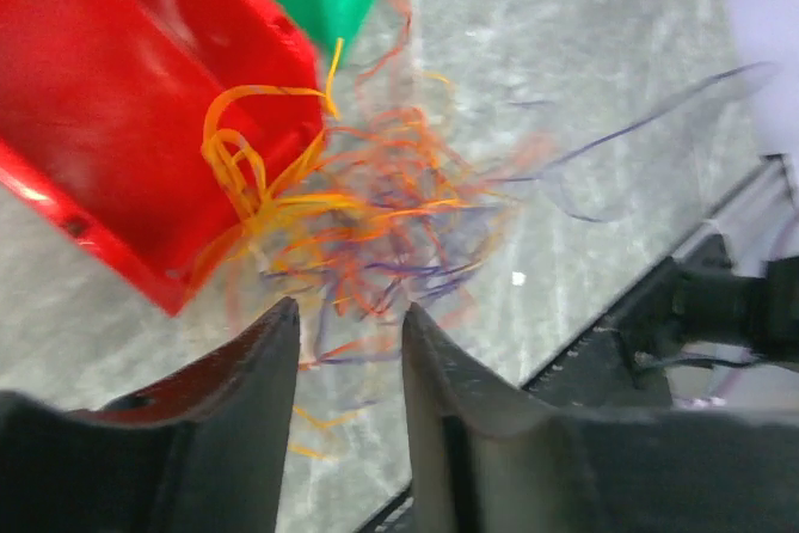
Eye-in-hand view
[request] Estimate the distance between the fingertips and the red plastic bin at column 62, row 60.
[reply] approximately 19.4 centimetres
